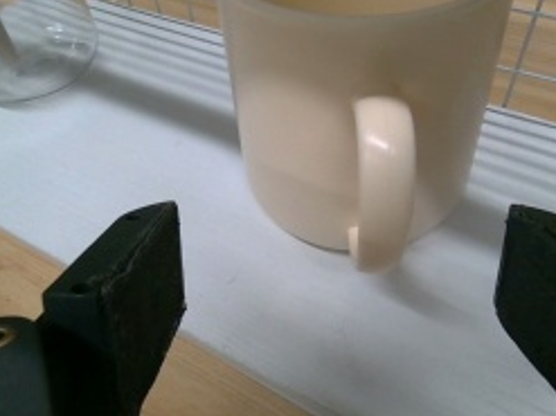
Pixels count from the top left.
So how far away from us is point (131,291) in this picture?
7.6 centimeters
Point (467,241) nearer to the lens than point (187,37)?
yes
how far apart point (210,176) and point (187,37)
10.7 centimeters
Calculate the distance from point (131,291) to point (253,194).
12.1 centimeters
Along the viewing direction, how far away is point (314,232)?
16.8 centimeters
